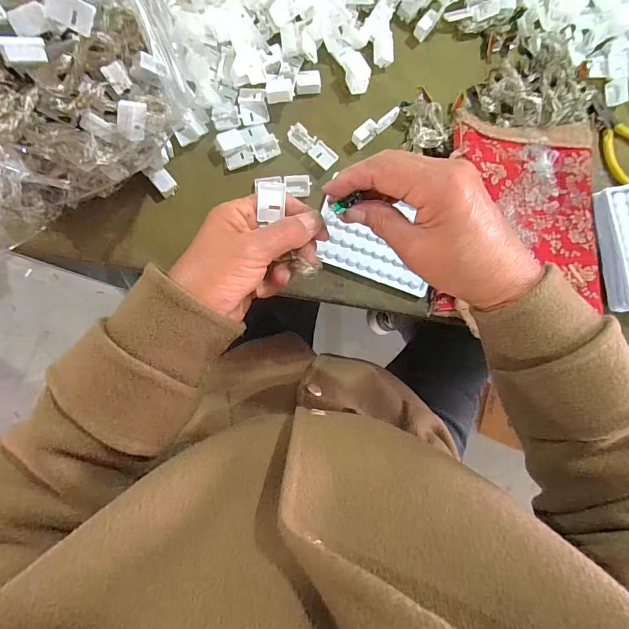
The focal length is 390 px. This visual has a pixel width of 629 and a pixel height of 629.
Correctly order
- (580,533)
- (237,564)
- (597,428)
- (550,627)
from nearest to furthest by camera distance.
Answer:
(550,627) < (237,564) < (597,428) < (580,533)

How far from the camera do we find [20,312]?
39.76 inches

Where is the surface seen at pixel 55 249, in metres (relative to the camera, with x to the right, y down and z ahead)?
(-0.250, -0.063, 0.373)

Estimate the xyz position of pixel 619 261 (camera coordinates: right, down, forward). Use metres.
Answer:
(0.310, -0.054, 0.394)

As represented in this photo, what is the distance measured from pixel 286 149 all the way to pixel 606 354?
1.069 ft

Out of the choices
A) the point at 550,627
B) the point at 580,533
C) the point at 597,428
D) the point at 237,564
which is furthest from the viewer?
the point at 580,533

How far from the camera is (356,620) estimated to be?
5.49 inches

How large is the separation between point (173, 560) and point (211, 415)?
197 mm

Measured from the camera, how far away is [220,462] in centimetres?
23.9

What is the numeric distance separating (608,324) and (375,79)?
1.108 ft

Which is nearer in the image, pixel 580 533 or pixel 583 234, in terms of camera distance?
pixel 580 533

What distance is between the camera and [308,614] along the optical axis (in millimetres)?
159

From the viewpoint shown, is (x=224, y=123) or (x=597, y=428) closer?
(x=597, y=428)

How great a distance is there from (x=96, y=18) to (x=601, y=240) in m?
0.493

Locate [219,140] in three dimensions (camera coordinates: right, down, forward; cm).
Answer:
(-9.2, -16.9, 37.5)

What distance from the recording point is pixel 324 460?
239 millimetres

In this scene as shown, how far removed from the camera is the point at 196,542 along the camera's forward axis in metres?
0.202

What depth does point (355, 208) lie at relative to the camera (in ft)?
0.868

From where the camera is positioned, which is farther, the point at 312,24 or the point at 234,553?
the point at 312,24

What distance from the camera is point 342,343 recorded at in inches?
42.56

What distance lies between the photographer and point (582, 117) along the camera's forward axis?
16.67 inches

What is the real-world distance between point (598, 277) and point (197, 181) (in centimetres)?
42.2

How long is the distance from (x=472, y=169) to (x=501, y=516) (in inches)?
7.58
